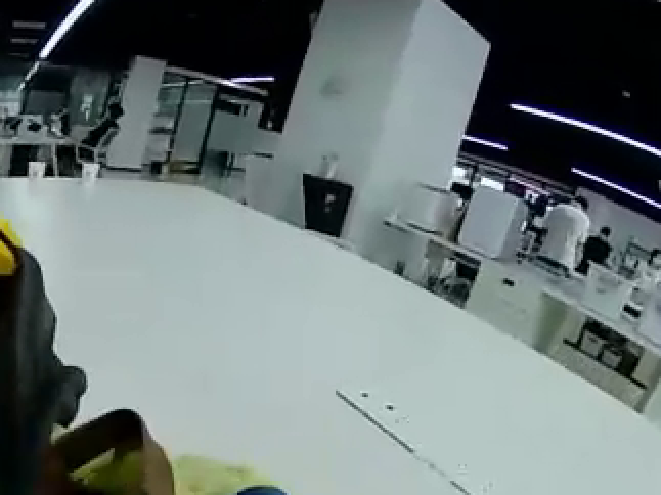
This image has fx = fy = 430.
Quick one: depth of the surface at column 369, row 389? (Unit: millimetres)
513 mm.

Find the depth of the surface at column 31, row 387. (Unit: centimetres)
20.7 cm.

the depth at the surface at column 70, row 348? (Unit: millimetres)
413 mm.

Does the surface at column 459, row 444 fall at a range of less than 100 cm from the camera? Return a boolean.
True

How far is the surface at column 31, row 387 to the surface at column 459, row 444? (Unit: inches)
16.9 in.

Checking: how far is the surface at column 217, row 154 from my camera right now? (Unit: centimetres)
651.9 cm.

